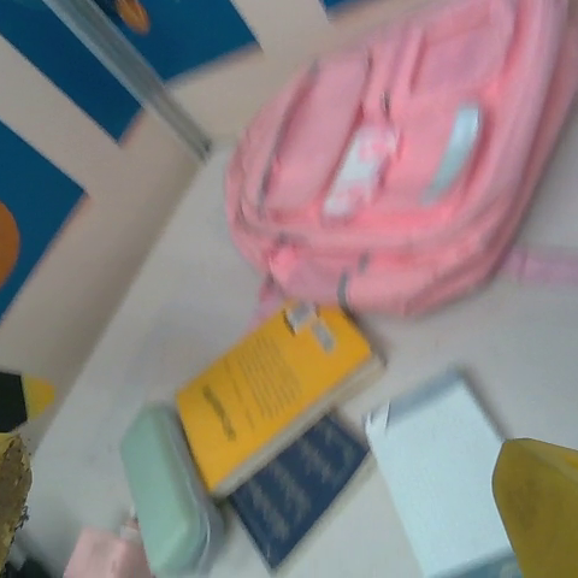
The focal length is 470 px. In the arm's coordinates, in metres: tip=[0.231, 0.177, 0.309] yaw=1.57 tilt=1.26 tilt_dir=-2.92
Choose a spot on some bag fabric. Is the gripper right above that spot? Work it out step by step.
Bag fabric: pixel (381, 181)
Spot straight below the gripper: below the image
Gap right in the image ≈ -0.010 m
Gap up in the image ≈ 0.359 m
Image right, in the arm's axes = (cos(yaw), sin(yaw)) = (cos(1.57), sin(1.57)) = (0.001, 1.000)
Image up, in the arm's axes = (-sin(yaw), cos(yaw)) = (-1.000, 0.001)
Move = gap right × image right + gap up × image up = -0.010 × (0.001, 1.000) + 0.359 × (-1.000, 0.001) = (-0.359, -0.010) m
Goal = tip + move = (0.231, 0.177) + (-0.359, -0.010) = (-0.128, 0.167) m
Length of the move = √((-0.359)² + (-0.010)²) = 0.359 m
Lined up (within 0.02 m)? 0.359 ≥ 0.02, so no
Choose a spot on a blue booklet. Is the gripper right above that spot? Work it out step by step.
Blue booklet: pixel (287, 496)
Spot straight below the gripper: below the image
Gap right in the image ≈ -0.173 m
Gap up in the image ≈ 0.099 m
Image right, in the arm's axes = (cos(yaw), sin(yaw)) = (cos(1.57), sin(1.57)) = (0.001, 1.000)
Image up, in the arm's axes = (-sin(yaw), cos(yaw)) = (-1.000, 0.001)
Move = gap right × image right + gap up × image up = -0.173 × (0.001, 1.000) + 0.099 × (-1.000, 0.001) = (-0.099, -0.173) m
Goal = tip + move = (0.231, 0.177) + (-0.099, -0.173) = (0.132, 0.004) m
Length of the move = √((-0.099)² + (-0.173)²) = 0.199 m
Lined up (within 0.02 m)? 0.199 ≥ 0.02, so no
